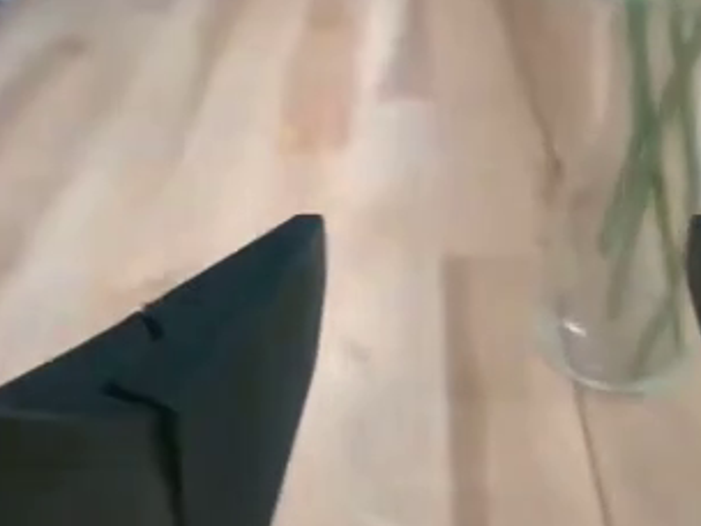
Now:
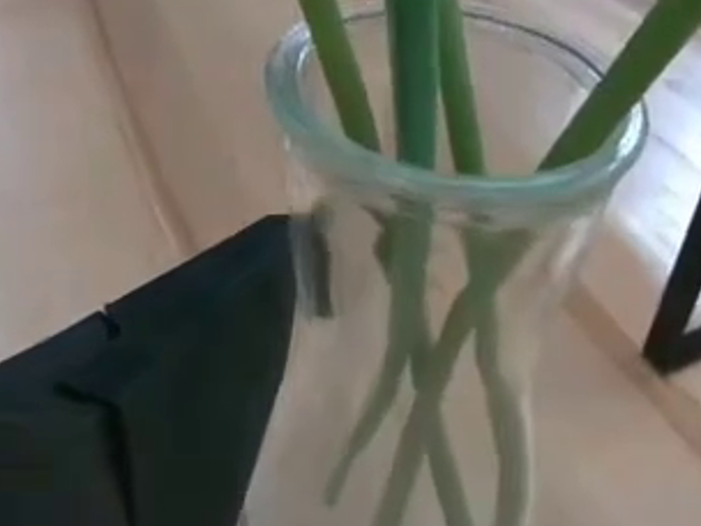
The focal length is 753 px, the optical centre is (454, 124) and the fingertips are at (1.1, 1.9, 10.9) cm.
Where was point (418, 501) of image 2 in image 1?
[644, 241]
